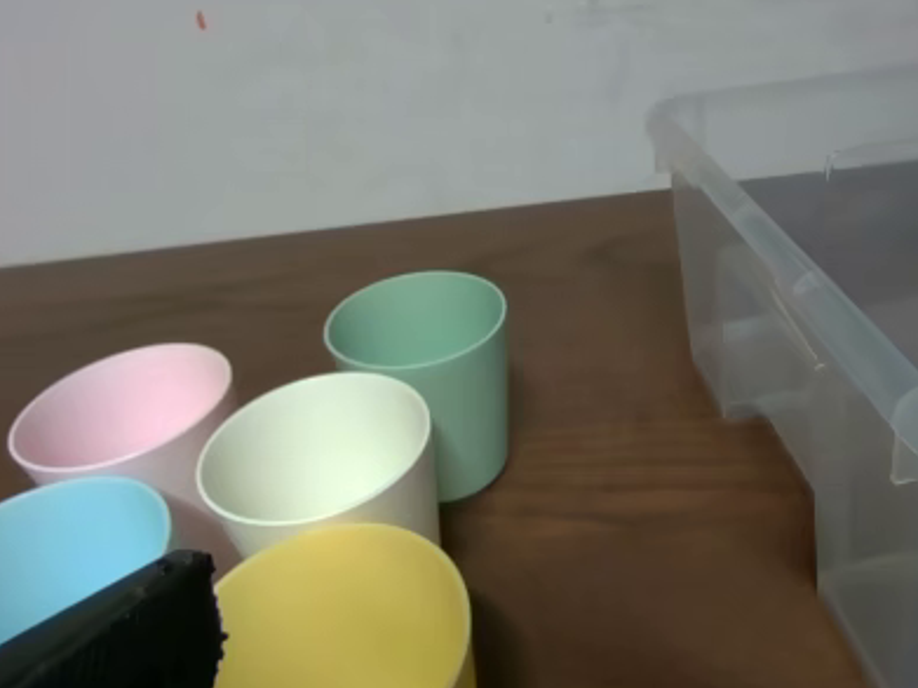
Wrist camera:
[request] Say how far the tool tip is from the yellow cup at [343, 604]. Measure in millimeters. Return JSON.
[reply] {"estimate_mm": 156}
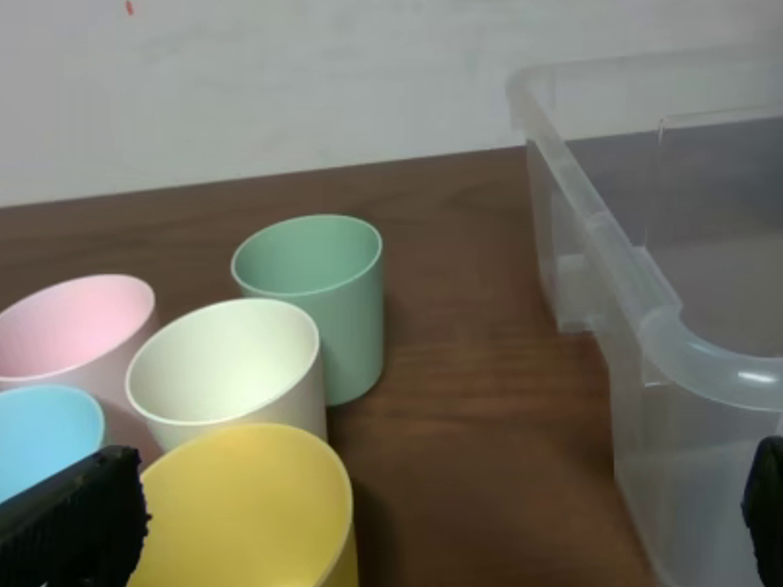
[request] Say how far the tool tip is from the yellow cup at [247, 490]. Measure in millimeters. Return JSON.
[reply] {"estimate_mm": 155}
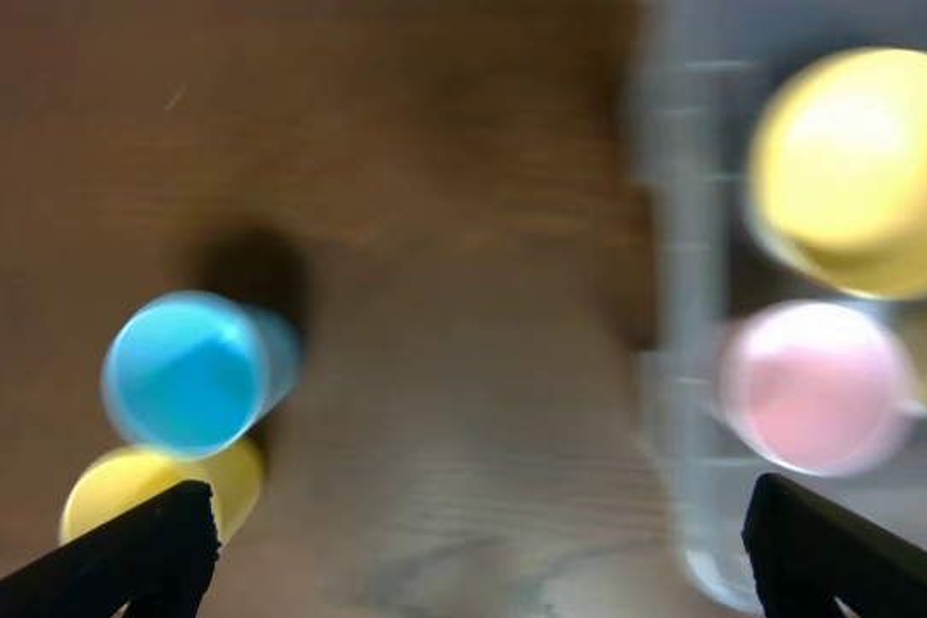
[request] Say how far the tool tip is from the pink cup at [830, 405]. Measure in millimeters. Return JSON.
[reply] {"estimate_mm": 209}
